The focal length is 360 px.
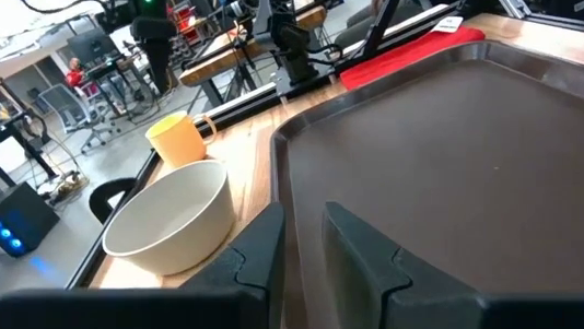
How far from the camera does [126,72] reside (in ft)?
16.122

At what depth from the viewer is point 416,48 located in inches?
25.74

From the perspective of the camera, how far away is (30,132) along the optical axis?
3.711m

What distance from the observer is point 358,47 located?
28.95 inches

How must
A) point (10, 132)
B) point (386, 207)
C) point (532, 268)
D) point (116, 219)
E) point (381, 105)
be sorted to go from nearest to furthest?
point (532, 268) → point (386, 207) → point (116, 219) → point (381, 105) → point (10, 132)

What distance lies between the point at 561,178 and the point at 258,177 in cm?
35.2

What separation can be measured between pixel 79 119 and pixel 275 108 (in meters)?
5.080

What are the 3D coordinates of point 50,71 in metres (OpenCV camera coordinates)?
(-3.323, -1.280, 4.671)

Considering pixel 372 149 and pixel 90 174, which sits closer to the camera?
pixel 372 149

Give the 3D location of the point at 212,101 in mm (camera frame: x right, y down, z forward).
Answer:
(-425, -339, 1869)

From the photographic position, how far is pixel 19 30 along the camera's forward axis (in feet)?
14.172

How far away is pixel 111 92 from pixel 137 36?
511.0 cm

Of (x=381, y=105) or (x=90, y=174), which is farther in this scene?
(x=90, y=174)

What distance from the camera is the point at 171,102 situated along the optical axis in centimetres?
485.6

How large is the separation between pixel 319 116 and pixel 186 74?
1275 millimetres

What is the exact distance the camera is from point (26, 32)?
14.435ft

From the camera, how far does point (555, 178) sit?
0.977 feet

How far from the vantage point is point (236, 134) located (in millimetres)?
707

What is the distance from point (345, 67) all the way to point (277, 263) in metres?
0.692

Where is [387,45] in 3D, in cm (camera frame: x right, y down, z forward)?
(18.9, -23.7, 70.7)

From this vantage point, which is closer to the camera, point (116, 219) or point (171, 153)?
point (116, 219)

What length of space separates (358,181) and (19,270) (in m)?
3.229

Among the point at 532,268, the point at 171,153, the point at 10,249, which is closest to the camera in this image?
the point at 532,268
